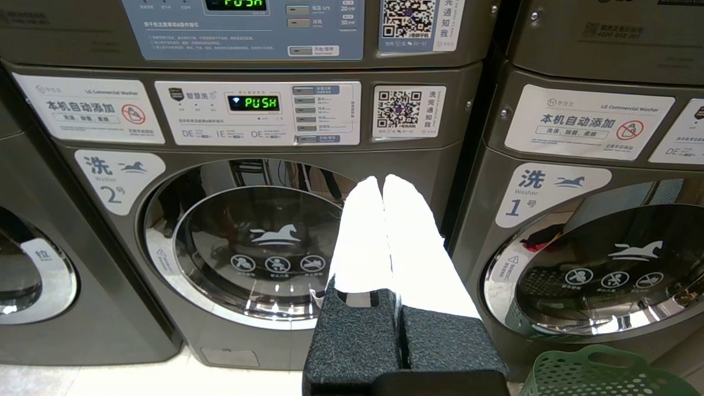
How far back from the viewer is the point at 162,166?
0.617 m

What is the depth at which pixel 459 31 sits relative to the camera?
18.95 inches

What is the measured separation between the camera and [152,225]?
0.730 meters

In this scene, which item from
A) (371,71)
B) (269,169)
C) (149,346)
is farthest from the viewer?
(149,346)

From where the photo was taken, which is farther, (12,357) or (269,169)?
(12,357)

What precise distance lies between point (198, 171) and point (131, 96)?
0.150 metres

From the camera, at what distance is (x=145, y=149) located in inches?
23.46

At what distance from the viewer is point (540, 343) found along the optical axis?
3.153 feet

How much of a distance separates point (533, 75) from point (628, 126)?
0.161m

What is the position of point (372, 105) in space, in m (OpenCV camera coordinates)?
(0.031, -0.133, 0.549)

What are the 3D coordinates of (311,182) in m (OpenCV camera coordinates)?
(-0.068, -0.027, 0.655)

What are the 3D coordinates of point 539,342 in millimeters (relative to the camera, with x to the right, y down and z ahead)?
(478, 368, 957)

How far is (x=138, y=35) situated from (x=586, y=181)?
67.8cm

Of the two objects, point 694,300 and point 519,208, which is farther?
point 694,300

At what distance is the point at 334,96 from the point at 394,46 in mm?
103

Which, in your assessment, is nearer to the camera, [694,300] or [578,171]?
[578,171]

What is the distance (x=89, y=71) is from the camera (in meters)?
0.508

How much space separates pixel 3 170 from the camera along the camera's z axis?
64.9cm

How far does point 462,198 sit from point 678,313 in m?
0.598

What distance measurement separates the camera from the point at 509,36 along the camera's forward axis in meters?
0.526

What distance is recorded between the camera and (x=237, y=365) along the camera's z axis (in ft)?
3.821

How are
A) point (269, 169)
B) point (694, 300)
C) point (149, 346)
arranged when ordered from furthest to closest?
point (149, 346) → point (694, 300) → point (269, 169)

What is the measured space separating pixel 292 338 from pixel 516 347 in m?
0.598
